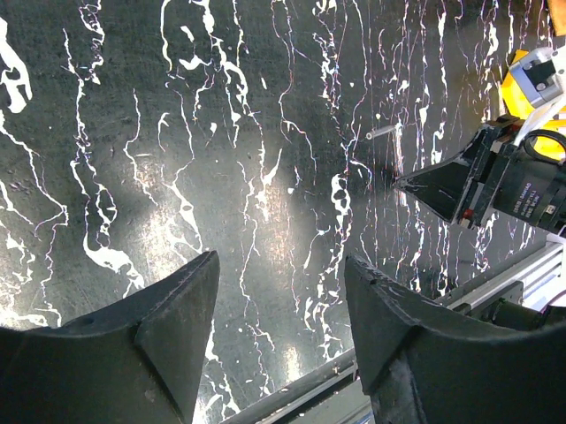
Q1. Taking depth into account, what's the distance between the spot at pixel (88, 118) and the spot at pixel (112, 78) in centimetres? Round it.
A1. 3 cm

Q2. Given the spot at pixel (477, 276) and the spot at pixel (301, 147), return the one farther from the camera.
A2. the spot at pixel (477, 276)

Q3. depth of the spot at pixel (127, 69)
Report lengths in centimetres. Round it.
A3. 23 cm

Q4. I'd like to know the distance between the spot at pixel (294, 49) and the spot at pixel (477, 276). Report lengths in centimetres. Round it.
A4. 46 cm

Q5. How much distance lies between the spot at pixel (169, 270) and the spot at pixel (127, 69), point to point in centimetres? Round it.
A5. 15 cm

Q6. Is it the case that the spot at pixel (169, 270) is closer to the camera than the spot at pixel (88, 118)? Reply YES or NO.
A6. NO

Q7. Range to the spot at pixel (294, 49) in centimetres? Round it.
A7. 30 cm

